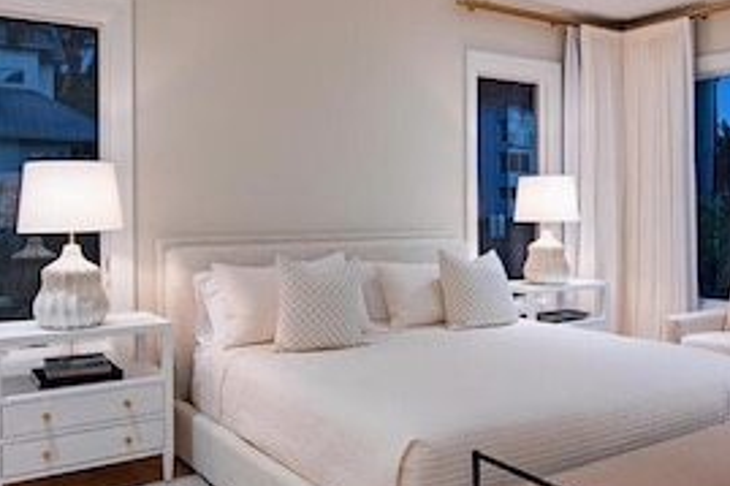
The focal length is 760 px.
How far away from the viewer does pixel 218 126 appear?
4198 mm

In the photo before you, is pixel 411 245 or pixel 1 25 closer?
pixel 1 25

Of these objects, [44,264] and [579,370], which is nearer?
[579,370]

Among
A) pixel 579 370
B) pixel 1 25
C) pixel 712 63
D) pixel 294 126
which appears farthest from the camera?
pixel 712 63

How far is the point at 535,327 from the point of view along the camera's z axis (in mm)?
4055

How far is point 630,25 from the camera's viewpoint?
228 inches

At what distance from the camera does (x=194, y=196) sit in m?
4.15

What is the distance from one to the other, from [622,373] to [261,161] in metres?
2.36

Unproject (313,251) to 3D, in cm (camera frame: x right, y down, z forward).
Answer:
(-28, 4, 429)

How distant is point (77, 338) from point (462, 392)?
1734 millimetres

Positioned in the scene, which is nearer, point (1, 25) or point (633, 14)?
point (1, 25)

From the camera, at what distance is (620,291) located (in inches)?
225

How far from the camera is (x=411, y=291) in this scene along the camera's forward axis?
415 cm

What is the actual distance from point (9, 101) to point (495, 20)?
3.22 metres

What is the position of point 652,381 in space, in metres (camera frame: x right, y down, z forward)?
(1.09, 0.52, 2.85)

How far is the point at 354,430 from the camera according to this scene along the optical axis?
2517 mm

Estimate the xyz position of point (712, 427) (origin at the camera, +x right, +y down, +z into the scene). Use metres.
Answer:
(1.28, 0.68, 2.77)

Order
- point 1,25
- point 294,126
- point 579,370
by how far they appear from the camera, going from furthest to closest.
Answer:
point 294,126 > point 1,25 > point 579,370

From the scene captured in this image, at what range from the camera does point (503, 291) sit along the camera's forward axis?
4.14 meters

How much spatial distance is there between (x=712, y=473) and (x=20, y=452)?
2.64m

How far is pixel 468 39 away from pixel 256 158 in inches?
72.3

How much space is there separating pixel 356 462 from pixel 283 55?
2676mm

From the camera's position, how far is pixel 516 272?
18.6 feet
